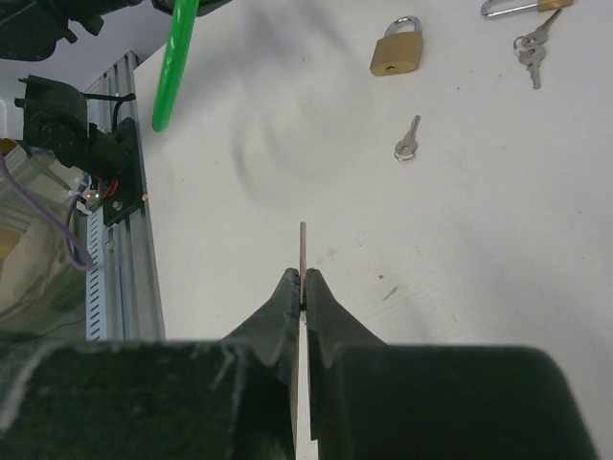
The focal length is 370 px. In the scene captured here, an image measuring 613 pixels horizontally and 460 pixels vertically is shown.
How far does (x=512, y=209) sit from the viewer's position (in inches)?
11.01

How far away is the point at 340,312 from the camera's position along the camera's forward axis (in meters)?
0.098

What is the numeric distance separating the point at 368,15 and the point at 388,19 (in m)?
0.031

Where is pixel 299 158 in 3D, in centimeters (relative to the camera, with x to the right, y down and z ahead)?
(-0.9, -8.0, 40.2)

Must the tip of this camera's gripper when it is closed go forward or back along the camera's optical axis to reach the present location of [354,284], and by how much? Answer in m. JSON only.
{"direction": "forward", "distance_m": 0.166}

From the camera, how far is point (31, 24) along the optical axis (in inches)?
14.57

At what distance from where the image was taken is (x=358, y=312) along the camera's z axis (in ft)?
1.000

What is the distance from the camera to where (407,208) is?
32.0 cm

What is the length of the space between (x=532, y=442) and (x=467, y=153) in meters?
0.319

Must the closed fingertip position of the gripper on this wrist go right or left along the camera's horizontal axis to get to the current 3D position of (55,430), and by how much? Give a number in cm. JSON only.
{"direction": "left", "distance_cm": 1.9}

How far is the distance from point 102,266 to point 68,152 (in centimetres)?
15.6

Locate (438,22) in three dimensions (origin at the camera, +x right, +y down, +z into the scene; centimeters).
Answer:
(13.6, -21.9, 38.5)

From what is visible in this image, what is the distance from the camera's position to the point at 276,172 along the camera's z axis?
1.347ft

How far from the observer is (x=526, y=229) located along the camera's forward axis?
0.269 meters

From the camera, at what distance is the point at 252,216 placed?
402 mm

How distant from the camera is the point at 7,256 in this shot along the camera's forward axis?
38.39 inches

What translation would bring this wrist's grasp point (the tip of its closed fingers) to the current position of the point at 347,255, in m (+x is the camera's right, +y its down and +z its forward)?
(0.036, 0.002, 0.181)

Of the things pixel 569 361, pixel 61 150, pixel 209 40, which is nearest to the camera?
pixel 569 361

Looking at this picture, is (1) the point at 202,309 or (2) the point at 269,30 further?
(2) the point at 269,30

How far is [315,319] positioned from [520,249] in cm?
23.1

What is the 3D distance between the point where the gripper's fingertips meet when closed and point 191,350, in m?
0.115

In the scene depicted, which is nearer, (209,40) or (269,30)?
(269,30)

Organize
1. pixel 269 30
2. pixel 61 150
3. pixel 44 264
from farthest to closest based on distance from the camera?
pixel 44 264 → pixel 269 30 → pixel 61 150

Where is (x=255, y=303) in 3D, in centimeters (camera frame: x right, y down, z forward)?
(-5.0, 6.7, 35.6)

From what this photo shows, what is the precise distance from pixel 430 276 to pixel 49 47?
0.447 m

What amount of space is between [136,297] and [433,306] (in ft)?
1.128

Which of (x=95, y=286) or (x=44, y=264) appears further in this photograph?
(x=44, y=264)
